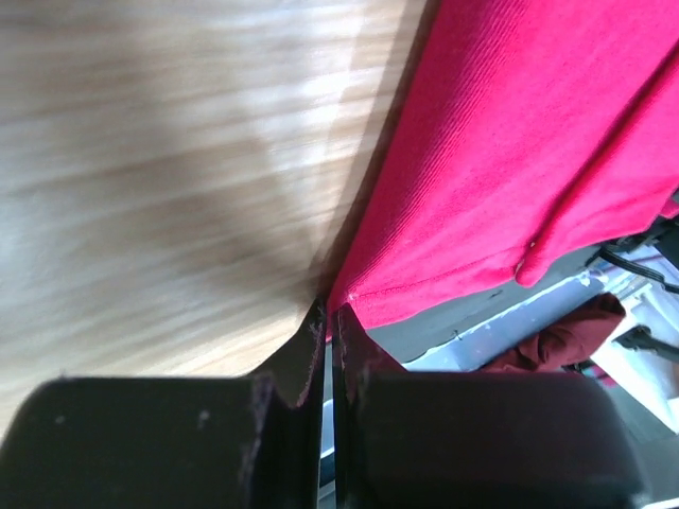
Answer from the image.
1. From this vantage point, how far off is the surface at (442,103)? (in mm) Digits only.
86
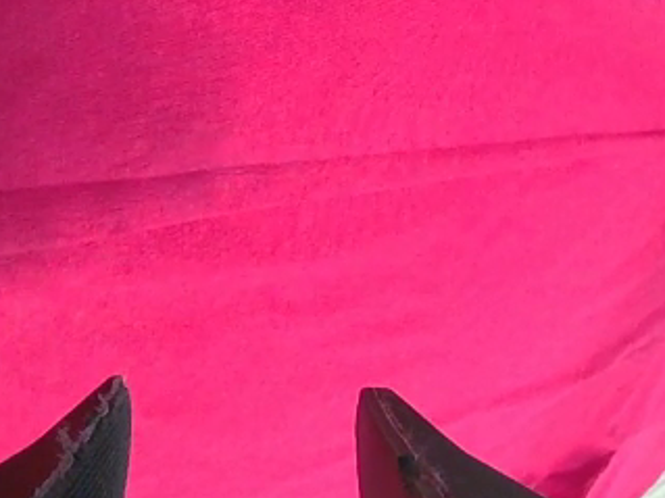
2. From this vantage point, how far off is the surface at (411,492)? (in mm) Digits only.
94
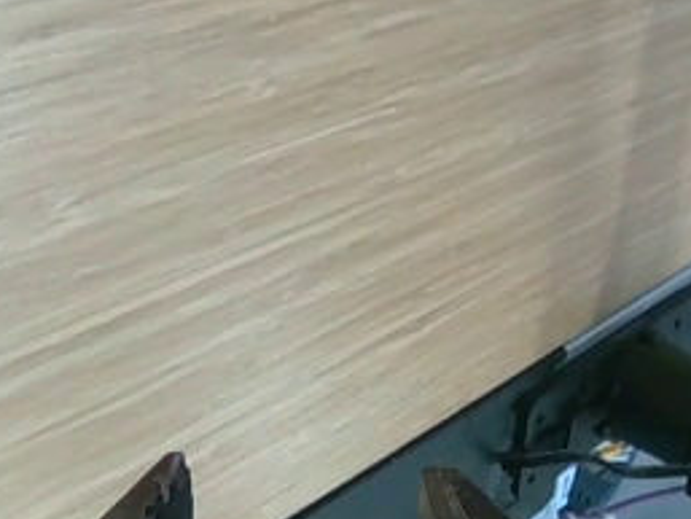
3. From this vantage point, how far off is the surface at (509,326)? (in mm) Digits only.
516
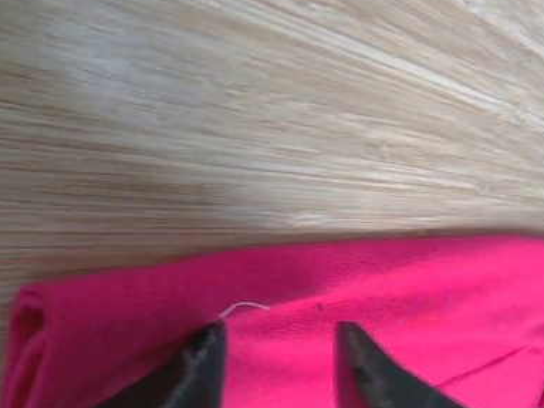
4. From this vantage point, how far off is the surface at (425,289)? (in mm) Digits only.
206
